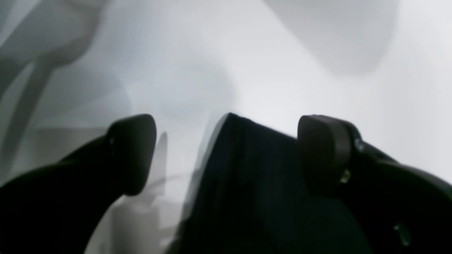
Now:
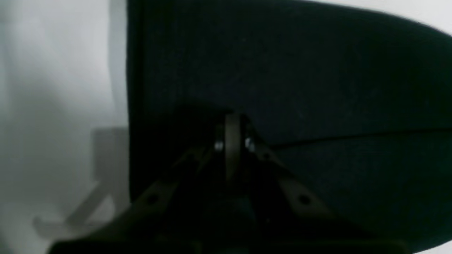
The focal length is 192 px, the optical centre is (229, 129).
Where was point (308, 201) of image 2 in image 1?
on the gripper
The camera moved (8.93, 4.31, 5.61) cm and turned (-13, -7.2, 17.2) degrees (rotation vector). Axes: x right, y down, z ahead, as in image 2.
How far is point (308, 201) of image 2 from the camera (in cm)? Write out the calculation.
Match in image 1: it moves with the camera, so can't triangulate
Depth ≈ 6.1 cm
